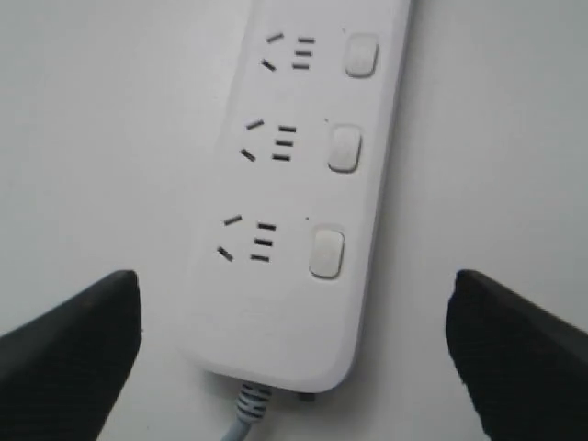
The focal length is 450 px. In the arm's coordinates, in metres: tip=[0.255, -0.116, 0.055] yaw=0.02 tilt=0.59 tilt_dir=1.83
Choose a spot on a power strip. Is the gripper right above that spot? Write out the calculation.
Power strip: at (272, 307)
Where the gripper would land: (316, 314)
Offset right in the image ≈ -0.016 m
Offset up in the image ≈ 0.002 m
Image right, in the arm's axes = (cos(yaw), sin(yaw)) = (cos(0.02), sin(0.02)) = (1.000, 0.020)
Image up, in the arm's axes = (-sin(yaw), cos(yaw)) = (-0.020, 1.000)
Move = offset right * image right + offset up * image up = -0.016 * (1.000, 0.020) + 0.002 * (-0.020, 1.000) = (-0.016, 0.002) m
Goal = tip + move = (0.255, -0.116) + (-0.016, 0.002) = (0.239, -0.114) m
Distance to move = sqrt((-0.016)^2 + 0.002^2) = 0.016 m
Lined up (within 0.02 m)? 0.016 < 0.02, so yes
